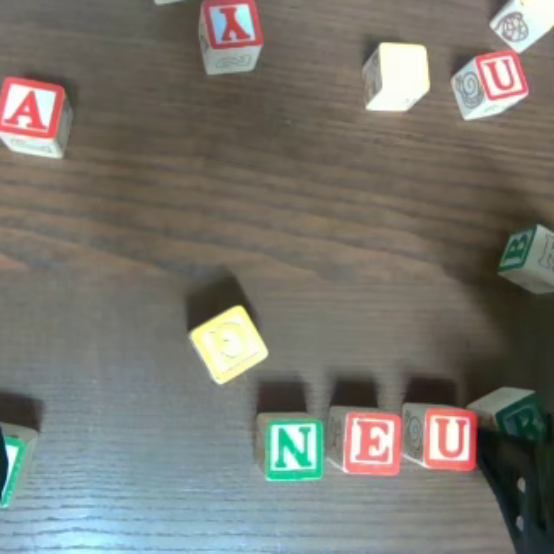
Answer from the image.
Would denying that the red-edged cube at [362, 451] is to the right of the block at [226, 340] be a mistake? yes
If a tool sweeps the red-edged cube at [362, 451] rightward in the camera image, does the red-edged cube at [362, 451] get closer to the block at [226, 340]? no
